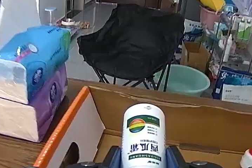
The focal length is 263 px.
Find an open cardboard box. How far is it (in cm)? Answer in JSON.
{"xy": [181, 105], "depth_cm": 32.8}
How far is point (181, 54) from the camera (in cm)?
233.0
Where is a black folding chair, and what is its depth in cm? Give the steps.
Pixel: (131, 43)
Edges: (82, 35), (174, 55)
Span in pixels = sqrt((174 - 82)^2 + (55 - 35)^2) = 94 px
Real span ≈ 53.3 cm
Depth = focal length * real span / span in pixels = 263 * 53.3 / 94 = 149.1 cm
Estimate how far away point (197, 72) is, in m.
1.980
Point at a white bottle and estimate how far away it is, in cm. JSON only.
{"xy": [143, 130], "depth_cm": 14.4}
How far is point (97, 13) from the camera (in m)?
3.797
